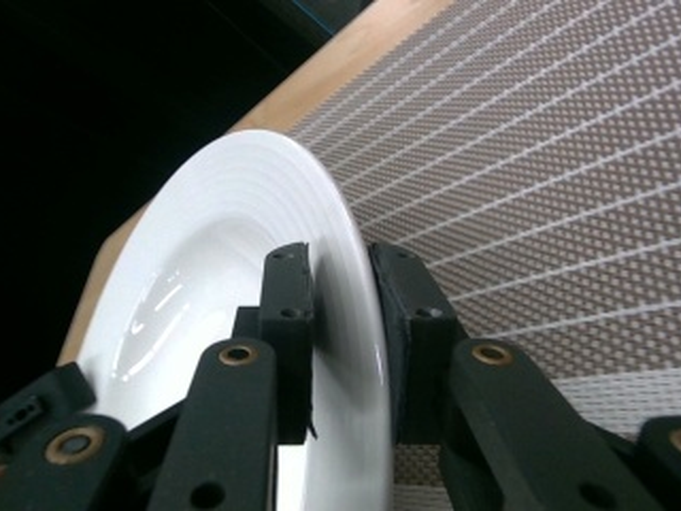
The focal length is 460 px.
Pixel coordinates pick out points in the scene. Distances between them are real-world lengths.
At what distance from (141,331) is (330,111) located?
0.142m

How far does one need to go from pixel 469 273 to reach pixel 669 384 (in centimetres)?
5.2

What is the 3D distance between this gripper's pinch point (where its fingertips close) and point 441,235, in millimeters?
46

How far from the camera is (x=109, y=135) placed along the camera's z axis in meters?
1.154

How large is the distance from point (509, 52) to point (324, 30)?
4.280 ft

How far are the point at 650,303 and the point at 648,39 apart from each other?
0.068m

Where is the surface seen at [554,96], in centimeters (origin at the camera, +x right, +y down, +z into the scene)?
(5.9, -4.4, 13.3)

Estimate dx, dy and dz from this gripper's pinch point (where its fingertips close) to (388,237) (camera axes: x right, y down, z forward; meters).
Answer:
(0.017, -0.013, 0.049)

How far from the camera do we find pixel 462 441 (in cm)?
7.2

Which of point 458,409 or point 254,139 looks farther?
point 254,139

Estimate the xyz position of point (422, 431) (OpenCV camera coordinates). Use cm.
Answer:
(1.4, 3.0, 7.9)

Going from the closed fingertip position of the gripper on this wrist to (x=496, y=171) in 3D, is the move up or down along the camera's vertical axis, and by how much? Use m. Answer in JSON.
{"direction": "up", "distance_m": 0.031}

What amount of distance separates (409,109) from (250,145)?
0.065 m

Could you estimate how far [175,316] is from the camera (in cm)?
21.0

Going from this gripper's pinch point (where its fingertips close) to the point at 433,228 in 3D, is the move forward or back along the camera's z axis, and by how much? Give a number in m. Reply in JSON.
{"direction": "forward", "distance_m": 0.035}

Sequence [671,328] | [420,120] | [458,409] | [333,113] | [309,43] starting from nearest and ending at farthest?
[458,409], [671,328], [420,120], [333,113], [309,43]

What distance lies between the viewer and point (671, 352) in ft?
0.300

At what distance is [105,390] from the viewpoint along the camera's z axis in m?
0.211

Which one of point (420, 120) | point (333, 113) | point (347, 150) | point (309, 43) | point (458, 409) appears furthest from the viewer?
point (309, 43)

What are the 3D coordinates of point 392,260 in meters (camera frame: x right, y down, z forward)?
(0.010, 0.001, 0.094)

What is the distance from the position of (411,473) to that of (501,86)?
4.62 inches

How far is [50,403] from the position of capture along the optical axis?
0.198 meters

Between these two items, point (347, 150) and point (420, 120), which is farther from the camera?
point (347, 150)

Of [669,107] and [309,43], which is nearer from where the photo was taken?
[669,107]

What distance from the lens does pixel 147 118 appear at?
1.195 meters

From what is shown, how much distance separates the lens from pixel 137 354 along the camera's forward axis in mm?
214

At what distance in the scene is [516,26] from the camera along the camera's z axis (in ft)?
0.512
